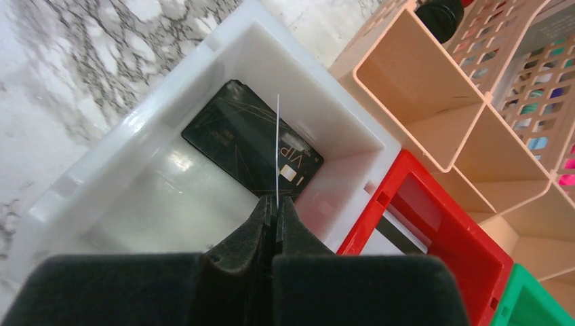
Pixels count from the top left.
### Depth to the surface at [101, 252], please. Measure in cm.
18.1 centimeters.

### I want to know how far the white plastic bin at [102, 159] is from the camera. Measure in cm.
12.0 centimeters.

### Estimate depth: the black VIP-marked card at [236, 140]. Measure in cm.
20.8 centimeters.

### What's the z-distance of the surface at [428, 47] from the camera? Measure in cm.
18.4 centimeters.

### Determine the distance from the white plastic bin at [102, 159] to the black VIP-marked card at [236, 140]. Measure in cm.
9.8 centimeters.

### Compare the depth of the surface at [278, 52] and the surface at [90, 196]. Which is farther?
The surface at [278, 52].

